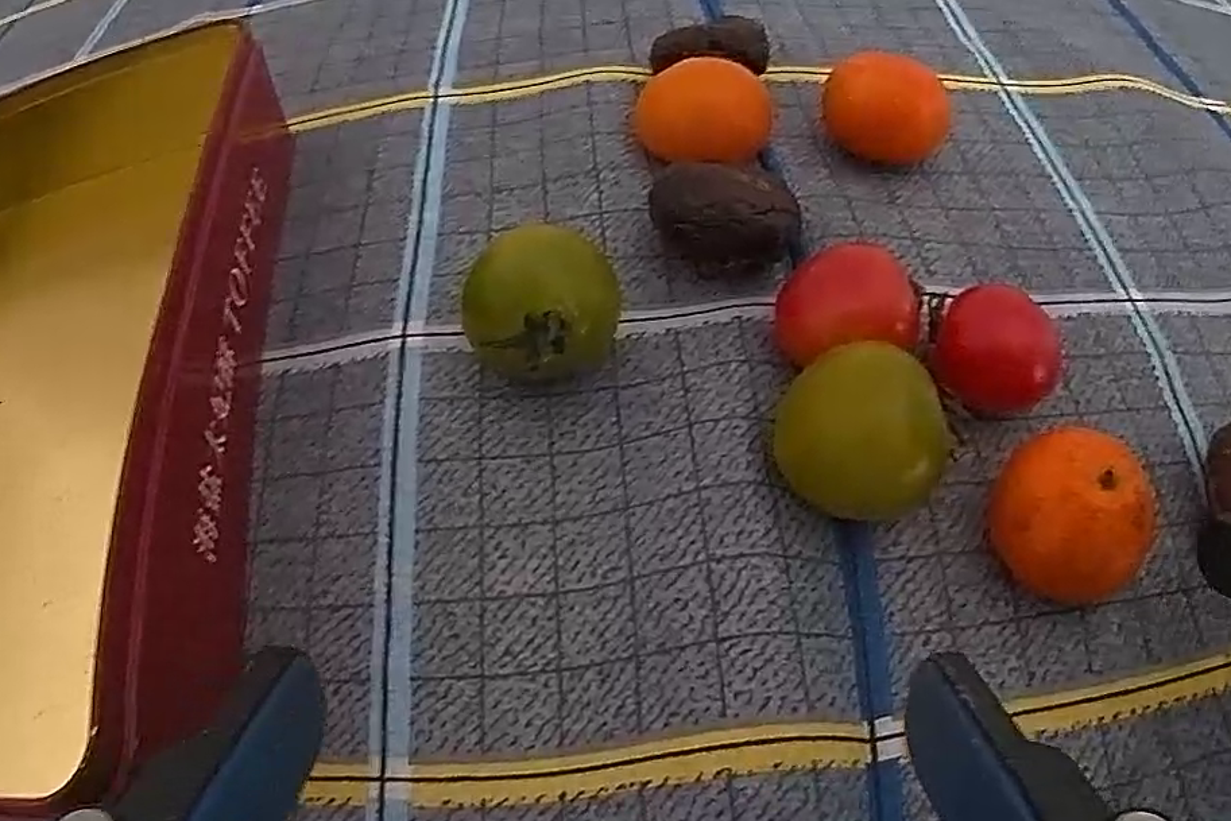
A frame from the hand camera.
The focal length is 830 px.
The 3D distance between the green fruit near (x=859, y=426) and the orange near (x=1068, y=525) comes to 4.7 cm.
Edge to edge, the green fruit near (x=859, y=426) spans 3.5 cm.
